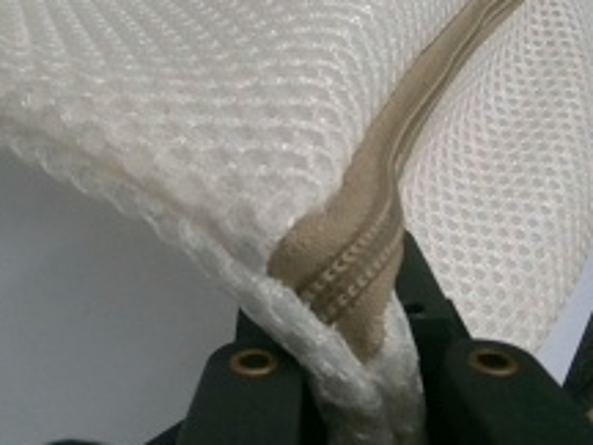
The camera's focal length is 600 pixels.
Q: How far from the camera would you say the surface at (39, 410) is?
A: Roughly 4.1 inches
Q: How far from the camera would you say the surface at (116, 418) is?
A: Roughly 4.3 inches
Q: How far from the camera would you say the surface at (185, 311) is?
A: Roughly 4.9 inches
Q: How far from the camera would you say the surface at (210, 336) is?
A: Roughly 4.8 inches
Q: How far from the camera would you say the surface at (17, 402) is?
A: Roughly 4.0 inches
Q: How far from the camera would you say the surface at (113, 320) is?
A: Roughly 4.6 inches
